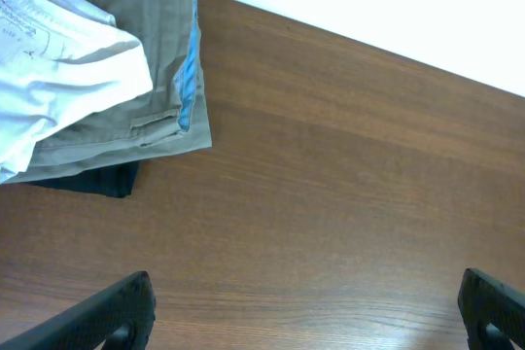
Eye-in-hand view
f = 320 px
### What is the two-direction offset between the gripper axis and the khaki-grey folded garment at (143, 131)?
The alignment correction needed for the khaki-grey folded garment at (143, 131) in the gripper's frame is 180mm to the left and 35mm down.

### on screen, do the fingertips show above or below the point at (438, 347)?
In the frame, the fingertips are above the point at (438, 347).

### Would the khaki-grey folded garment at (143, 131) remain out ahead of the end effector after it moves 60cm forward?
no

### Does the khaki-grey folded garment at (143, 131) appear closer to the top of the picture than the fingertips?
Yes.

